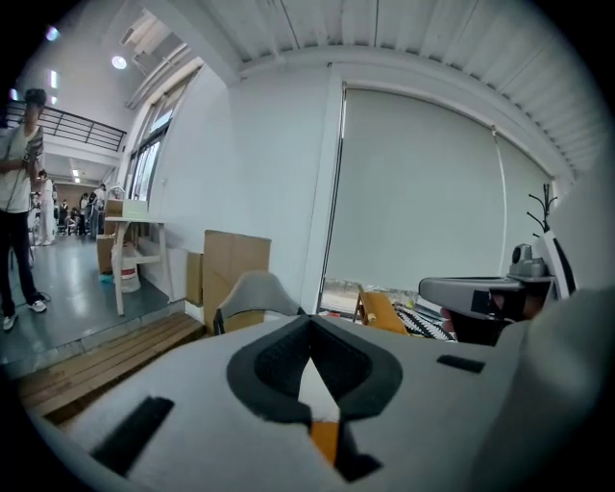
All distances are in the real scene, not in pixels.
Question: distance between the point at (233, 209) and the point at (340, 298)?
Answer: 115.1 centimetres.

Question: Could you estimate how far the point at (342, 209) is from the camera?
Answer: 105.6 centimetres.

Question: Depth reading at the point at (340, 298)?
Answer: 118.6 centimetres.

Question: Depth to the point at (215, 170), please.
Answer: 108.0 centimetres.

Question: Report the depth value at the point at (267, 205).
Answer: 98.2 centimetres.

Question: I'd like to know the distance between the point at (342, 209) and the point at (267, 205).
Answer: 54.9 centimetres.

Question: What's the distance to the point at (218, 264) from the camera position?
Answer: 106.3 centimetres.

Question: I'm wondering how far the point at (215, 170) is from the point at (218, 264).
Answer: 82.9 centimetres.

